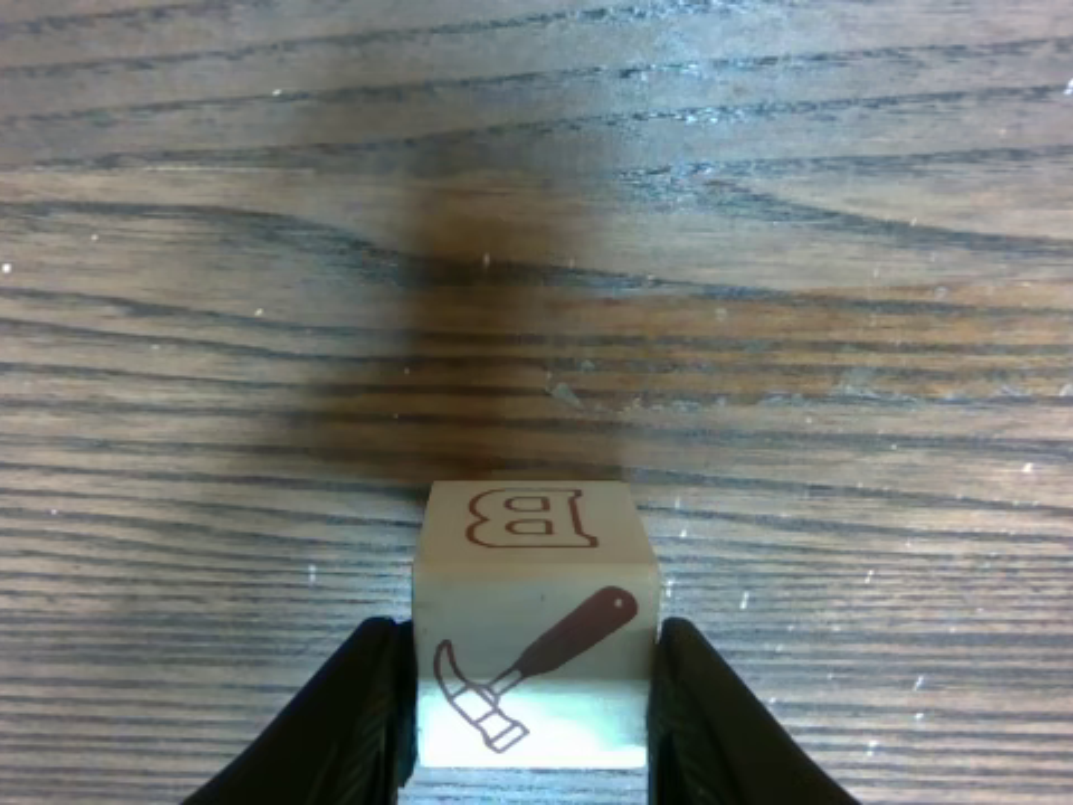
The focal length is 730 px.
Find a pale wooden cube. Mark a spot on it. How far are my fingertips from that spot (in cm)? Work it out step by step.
Where the fingertips would meet: at (501, 661), depth ≈ 9.5 cm
Pale wooden cube: at (537, 569), depth ≈ 8.6 cm
Forward = object depth − fingertip depth = 8.6 − 9.5 = -0.9 cm
Right of the fingertips ≈ 0.4 cm
Down from the fingertips ≈ -1.4 cm
Distance = √(forward² + right² + down²) = √((-0.9)² + 0.4² + (-1.4)²) = 1.7 cm
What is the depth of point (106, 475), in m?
0.115
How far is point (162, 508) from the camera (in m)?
0.117
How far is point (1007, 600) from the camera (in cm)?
12.0
